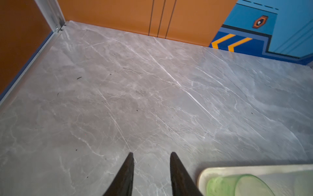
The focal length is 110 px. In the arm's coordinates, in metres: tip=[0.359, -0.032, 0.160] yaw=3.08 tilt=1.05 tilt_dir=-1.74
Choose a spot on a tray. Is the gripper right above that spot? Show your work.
Tray: pixel (220, 169)
Where the gripper would land: (137, 166)
Offset right in the image ≈ 0.175 m
Offset up in the image ≈ -0.006 m
Image right, in the arm's axes = (cos(yaw), sin(yaw)) = (cos(3.08), sin(3.08)) = (-0.998, 0.062)
Image up, in the arm's axes = (-sin(yaw), cos(yaw)) = (-0.062, -0.998)
Move = offset right × image right + offset up × image up = 0.175 × (-0.998, 0.062) + (-0.006) × (-0.062, -0.998) = (-0.174, 0.017) m
Target = tip + move = (0.359, -0.032) + (-0.174, 0.017) = (0.185, -0.015) m
Distance to move = √((-0.174)² + 0.017²) = 0.175 m
Lined up (within 0.02 m)? 0.175 ≥ 0.02, so no
